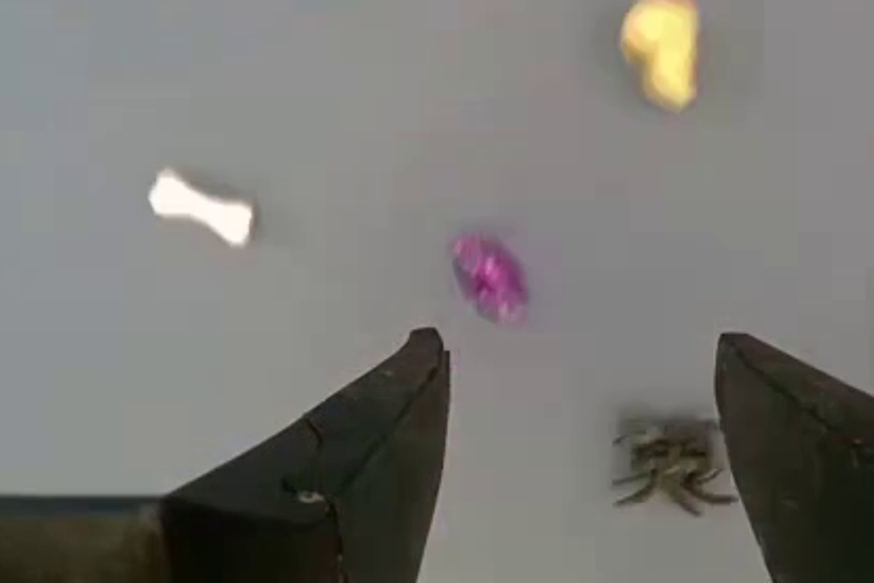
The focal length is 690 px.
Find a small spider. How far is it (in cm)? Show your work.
Position in the image: (672, 463)
Opposite edges: (675, 423), (675, 501)
Size in pixels = 501 - 423 = 78 px
Physical size: about 2.1 cm
Depth = focal length * physical size / size in pixels = 690 * 2.1 / 78 = 18.6 cm
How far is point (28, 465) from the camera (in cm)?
18.8
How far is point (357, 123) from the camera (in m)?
0.172
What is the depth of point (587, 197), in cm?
17.2
